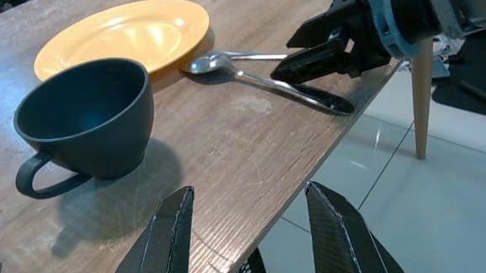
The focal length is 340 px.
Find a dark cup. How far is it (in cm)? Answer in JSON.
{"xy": [84, 122], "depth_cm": 27.5}
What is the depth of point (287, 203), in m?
0.226
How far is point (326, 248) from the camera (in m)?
0.087
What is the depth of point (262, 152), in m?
0.256
